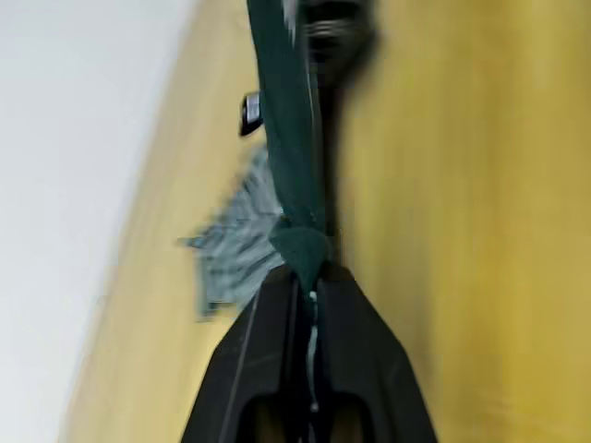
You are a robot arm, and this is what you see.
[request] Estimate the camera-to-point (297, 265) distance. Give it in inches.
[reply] About 3.2 inches
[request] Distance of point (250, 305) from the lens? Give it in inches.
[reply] About 2.7 inches
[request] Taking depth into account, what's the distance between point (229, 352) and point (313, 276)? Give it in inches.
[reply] About 1.2 inches
